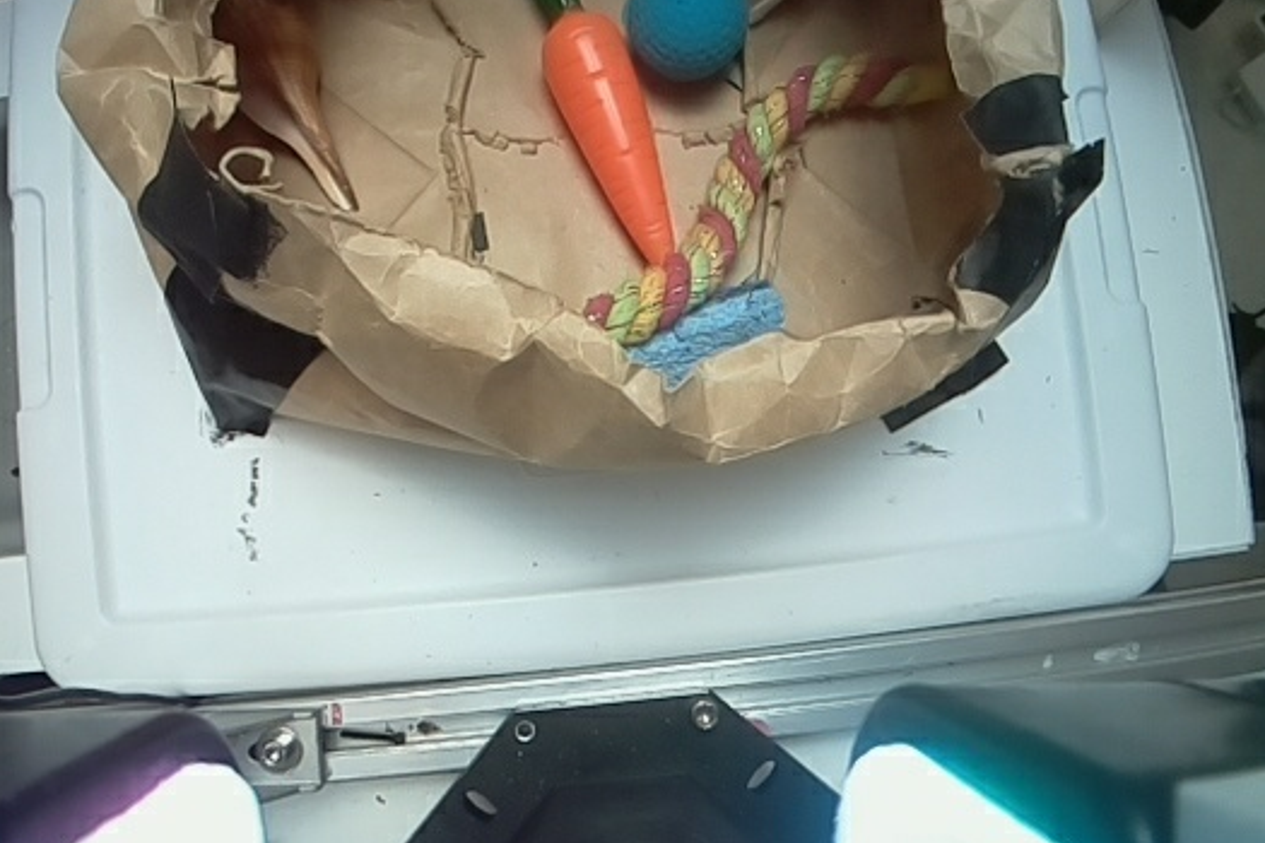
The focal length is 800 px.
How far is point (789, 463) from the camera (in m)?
0.288
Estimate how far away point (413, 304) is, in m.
0.179
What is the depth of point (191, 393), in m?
0.291
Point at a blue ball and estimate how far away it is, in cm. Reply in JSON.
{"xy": [675, 39], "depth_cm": 26.7}
